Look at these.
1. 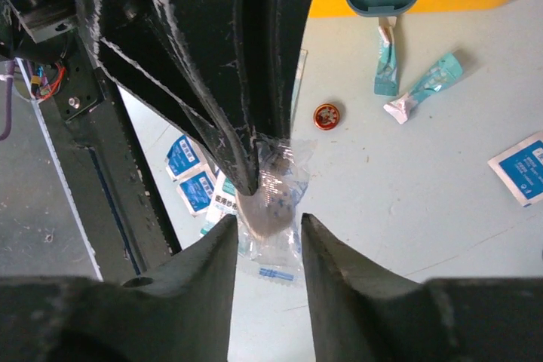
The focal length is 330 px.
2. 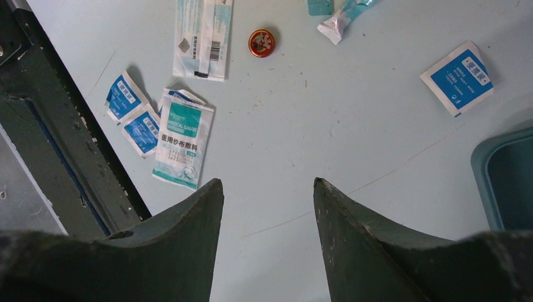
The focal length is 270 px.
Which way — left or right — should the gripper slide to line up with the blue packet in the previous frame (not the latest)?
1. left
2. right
2.
